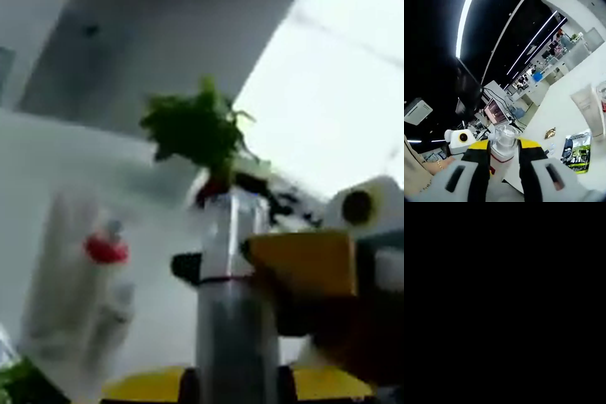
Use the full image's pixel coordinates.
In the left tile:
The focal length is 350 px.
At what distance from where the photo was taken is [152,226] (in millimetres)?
795

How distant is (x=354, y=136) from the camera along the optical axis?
7.161ft

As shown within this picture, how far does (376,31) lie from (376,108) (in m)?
0.61

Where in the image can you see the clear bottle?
(232, 358)

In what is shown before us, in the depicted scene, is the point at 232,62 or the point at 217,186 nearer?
the point at 217,186

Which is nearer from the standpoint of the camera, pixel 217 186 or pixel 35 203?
pixel 35 203

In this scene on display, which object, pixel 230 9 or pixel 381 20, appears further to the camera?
pixel 230 9

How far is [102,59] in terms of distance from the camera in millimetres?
2858

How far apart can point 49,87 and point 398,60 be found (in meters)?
2.99

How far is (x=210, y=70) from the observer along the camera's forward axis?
2567mm

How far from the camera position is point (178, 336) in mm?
465

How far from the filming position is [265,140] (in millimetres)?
2439

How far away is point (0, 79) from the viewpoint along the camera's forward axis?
1692 millimetres

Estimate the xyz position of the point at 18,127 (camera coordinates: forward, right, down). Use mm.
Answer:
(985, -575, -237)

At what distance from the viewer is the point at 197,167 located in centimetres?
107.7

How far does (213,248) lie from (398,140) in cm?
236.3

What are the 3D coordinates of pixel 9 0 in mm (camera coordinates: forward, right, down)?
(1975, -1419, -1462)

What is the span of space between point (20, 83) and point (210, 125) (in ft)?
7.42
